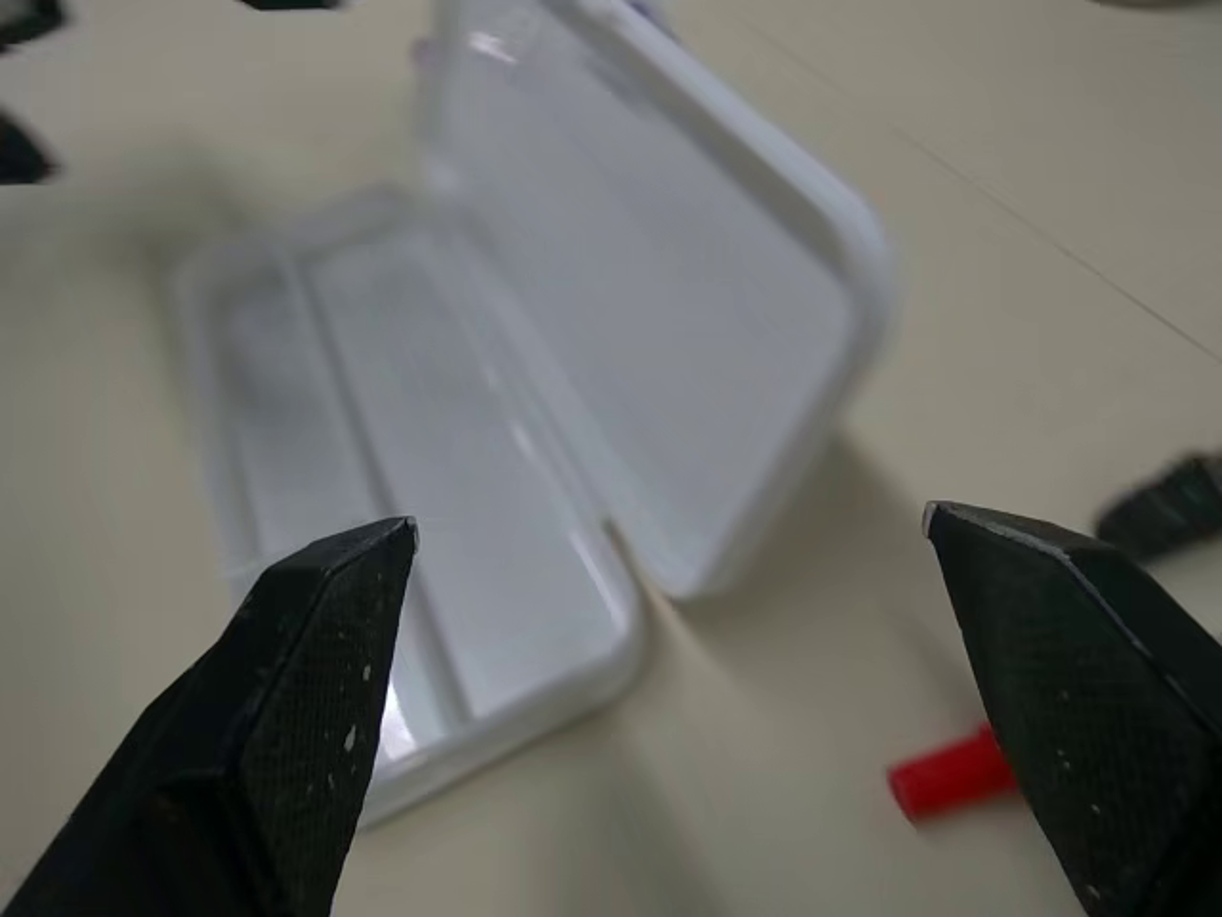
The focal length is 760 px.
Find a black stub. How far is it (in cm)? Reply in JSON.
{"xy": [1165, 507], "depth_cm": 18.4}
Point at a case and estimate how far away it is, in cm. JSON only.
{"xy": [480, 480], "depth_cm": 22.1}
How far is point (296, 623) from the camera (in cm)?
6.7
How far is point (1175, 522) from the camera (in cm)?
18.1
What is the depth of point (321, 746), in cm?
6.9
